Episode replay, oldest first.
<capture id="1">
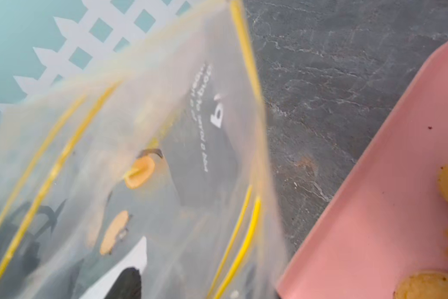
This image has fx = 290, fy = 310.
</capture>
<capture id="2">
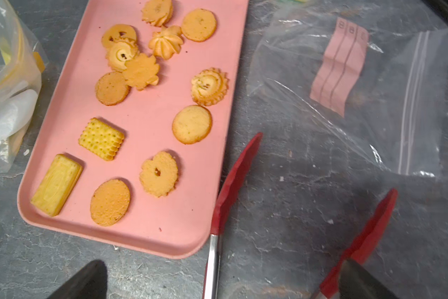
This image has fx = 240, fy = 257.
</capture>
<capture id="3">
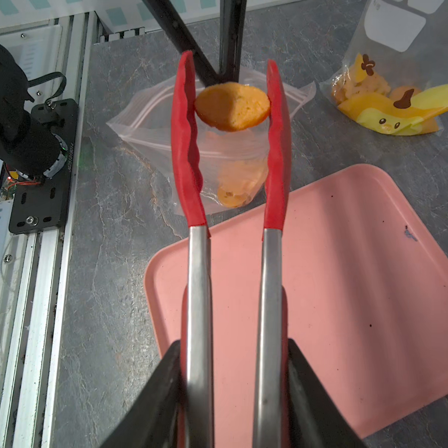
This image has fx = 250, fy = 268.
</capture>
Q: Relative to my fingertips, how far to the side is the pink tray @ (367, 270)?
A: Right: 14.1 centimetres.
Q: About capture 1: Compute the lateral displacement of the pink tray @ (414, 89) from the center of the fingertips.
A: Right: 14.3 centimetres.
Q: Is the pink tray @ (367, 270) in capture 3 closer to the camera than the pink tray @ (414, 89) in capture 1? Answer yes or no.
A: No.
